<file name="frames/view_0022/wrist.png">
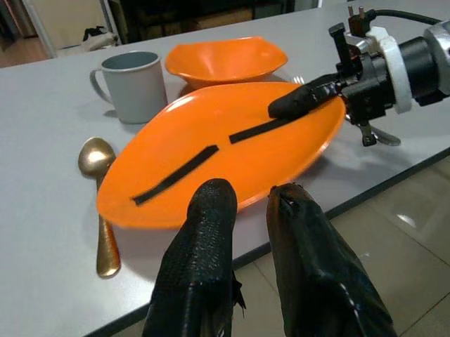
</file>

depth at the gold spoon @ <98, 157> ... 0.311 m
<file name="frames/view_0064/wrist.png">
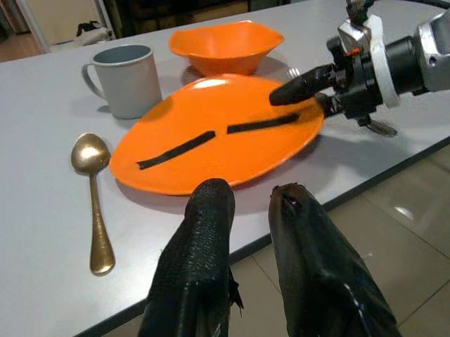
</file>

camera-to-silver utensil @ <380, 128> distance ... 0.334 m
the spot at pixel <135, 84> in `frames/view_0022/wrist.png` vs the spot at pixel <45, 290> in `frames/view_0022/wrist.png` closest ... the spot at pixel <45, 290> in `frames/view_0022/wrist.png`
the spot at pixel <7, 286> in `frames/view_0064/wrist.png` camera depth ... 0.220 m
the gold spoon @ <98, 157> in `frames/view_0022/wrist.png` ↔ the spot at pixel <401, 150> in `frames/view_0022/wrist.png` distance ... 0.340 m
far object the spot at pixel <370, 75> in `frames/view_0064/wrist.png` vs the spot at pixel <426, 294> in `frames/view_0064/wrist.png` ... the spot at pixel <426, 294> in `frames/view_0064/wrist.png`
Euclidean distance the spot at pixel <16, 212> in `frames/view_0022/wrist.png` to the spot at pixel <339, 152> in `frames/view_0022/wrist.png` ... 0.348 m
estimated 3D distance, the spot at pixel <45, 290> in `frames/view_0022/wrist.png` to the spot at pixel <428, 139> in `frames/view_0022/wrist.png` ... 0.416 m
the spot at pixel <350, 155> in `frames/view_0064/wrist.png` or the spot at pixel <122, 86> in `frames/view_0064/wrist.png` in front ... the spot at pixel <350, 155> in `frames/view_0064/wrist.png`
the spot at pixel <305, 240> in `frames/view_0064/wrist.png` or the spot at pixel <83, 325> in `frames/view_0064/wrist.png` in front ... the spot at pixel <305, 240> in `frames/view_0064/wrist.png`
